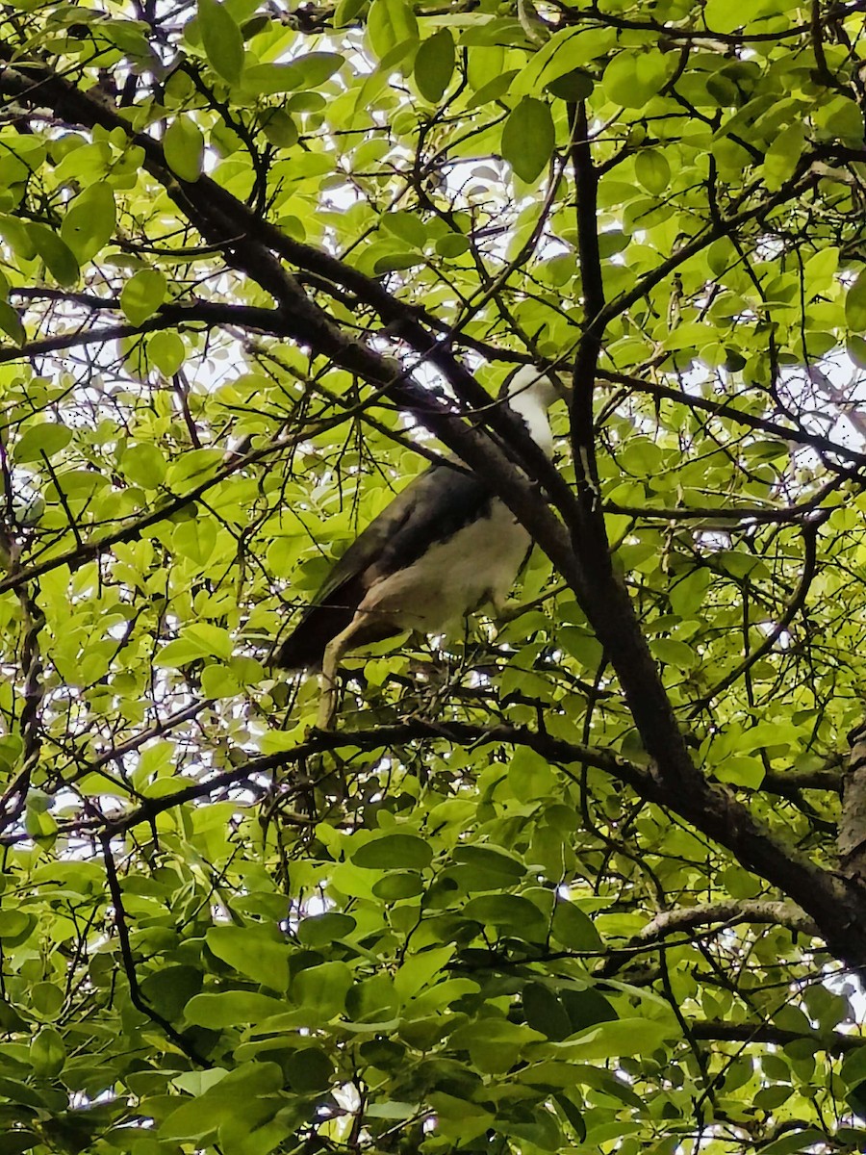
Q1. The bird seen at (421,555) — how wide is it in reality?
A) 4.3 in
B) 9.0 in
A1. A

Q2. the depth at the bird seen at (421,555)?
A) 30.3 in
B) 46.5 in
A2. B

